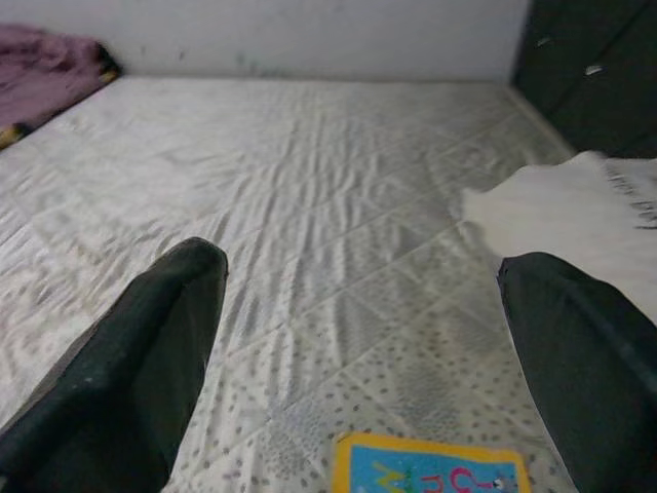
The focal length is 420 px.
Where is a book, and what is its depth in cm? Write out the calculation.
Position in the image: (430, 467)
Endpoints: (333, 462), (524, 462)
Apparent span = 524 − 333 = 191 px
Actual span ≈ 19.2 cm
Distance = focal length × actual span ÷ apparent span = 420 × 19.2 ÷ 191 = 42.2 cm
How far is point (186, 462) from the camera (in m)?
0.417
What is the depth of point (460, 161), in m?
0.918
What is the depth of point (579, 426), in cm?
7.3
